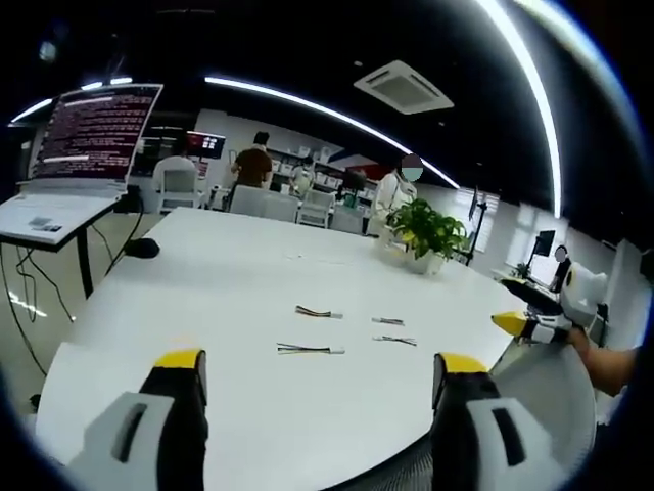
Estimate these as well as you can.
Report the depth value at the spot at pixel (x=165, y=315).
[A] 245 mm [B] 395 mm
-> [A]
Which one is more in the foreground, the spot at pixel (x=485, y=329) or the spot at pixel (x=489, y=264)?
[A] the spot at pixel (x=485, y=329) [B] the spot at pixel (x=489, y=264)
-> [A]
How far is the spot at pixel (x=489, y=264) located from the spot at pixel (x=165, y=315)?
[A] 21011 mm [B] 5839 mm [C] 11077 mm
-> [B]
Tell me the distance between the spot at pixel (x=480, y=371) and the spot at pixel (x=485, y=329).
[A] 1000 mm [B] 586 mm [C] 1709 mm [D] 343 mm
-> [B]
